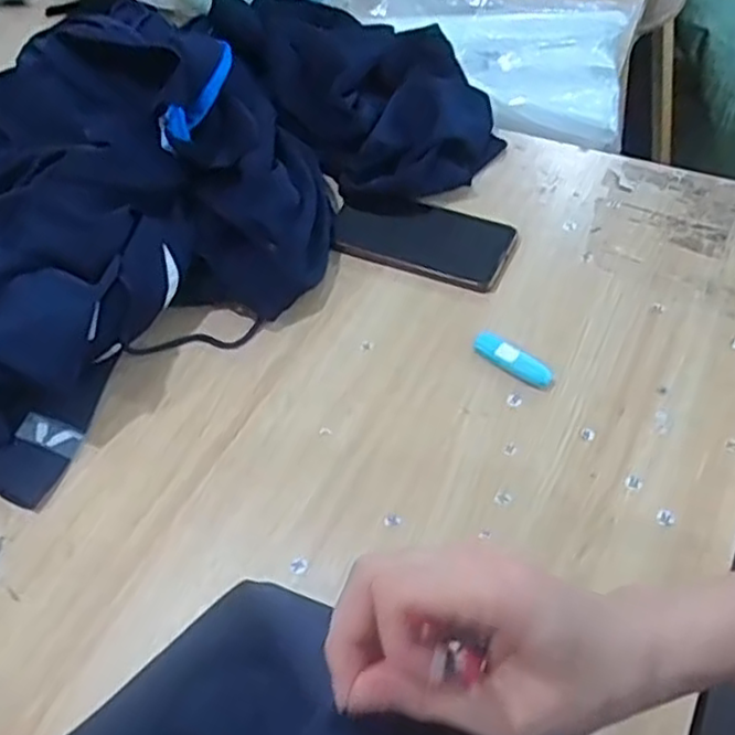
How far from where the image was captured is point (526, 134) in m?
0.77

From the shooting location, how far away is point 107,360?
0.64 meters

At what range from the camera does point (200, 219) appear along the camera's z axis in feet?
2.19

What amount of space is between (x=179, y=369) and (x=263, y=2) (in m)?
0.43

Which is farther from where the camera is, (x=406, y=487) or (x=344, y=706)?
(x=406, y=487)

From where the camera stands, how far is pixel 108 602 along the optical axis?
54.6 cm

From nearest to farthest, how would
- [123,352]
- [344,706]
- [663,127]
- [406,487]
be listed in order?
1. [344,706]
2. [406,487]
3. [123,352]
4. [663,127]

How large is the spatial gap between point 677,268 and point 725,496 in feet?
0.68

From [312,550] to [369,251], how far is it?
0.28m

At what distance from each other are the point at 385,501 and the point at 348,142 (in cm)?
35.3

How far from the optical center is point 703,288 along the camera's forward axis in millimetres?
626

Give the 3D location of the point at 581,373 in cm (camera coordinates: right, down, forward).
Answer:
(16.5, 0.4, 59.3)

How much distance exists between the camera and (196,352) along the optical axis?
2.145 ft

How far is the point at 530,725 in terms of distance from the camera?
10.54 inches

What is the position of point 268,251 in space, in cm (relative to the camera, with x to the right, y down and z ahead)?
(-8.2, -9.7, 64.1)

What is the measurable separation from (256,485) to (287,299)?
0.16m

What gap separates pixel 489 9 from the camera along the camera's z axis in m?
0.84

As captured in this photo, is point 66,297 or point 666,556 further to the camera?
point 66,297

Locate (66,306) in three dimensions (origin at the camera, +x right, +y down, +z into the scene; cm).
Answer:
(-22.2, -4.6, 57.9)

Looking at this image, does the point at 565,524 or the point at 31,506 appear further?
the point at 31,506

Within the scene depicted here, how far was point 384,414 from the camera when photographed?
1.970 ft

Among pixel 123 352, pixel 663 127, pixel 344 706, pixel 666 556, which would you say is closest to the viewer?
pixel 344 706
